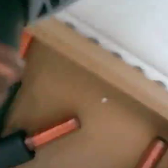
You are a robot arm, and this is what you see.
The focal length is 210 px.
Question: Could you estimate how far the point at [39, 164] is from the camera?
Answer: The depth is 22.1 cm.

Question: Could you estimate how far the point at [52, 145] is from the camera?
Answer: The depth is 22.2 cm.

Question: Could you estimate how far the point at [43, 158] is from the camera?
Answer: The depth is 22.2 cm.

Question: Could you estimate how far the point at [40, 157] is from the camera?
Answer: The depth is 22.2 cm.

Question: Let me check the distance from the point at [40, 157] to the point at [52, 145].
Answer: Around 1.8 cm, point to point.

